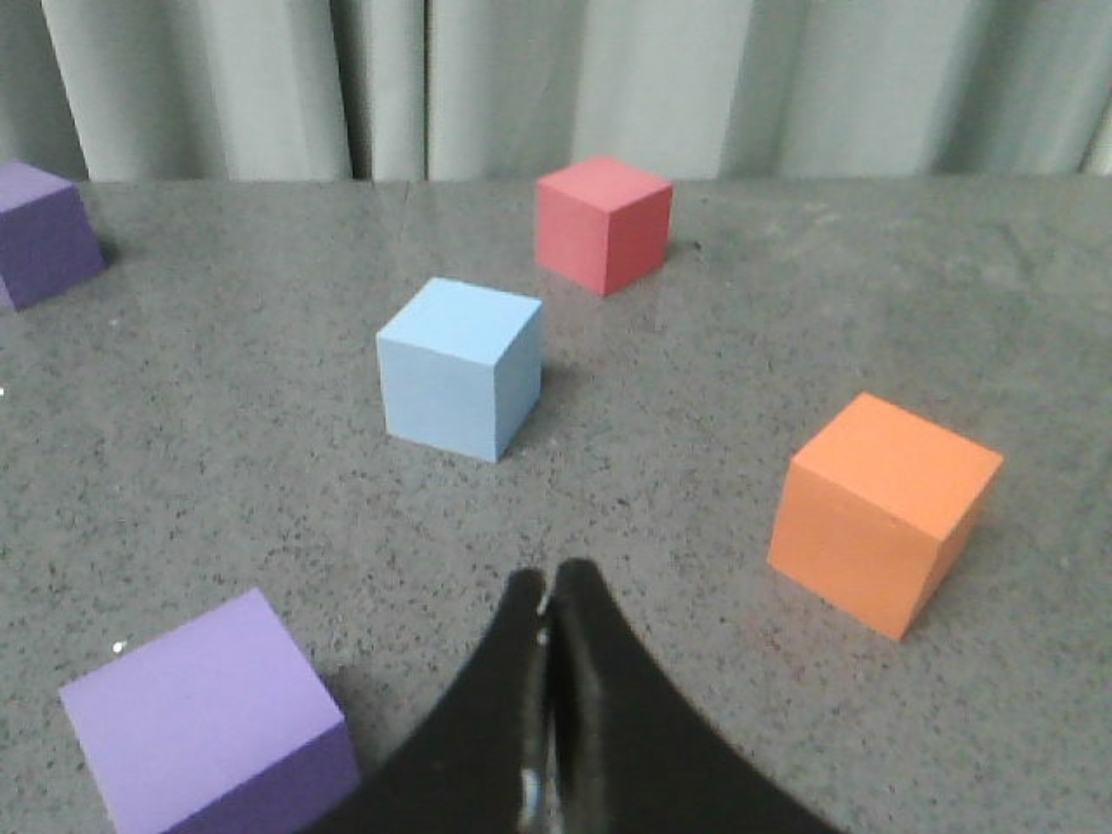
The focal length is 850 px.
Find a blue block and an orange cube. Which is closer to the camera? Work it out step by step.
Blue block: at (461, 346), depth: about 38.7 cm
Orange cube: at (886, 490), depth: about 31.8 cm
Comparison: 31.8 < 38.7
Closer to the camera: orange cube
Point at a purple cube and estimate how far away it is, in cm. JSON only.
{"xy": [211, 730], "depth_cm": 24.1}
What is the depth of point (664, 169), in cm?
68.4
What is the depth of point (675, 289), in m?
0.54
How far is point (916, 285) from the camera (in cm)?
55.2
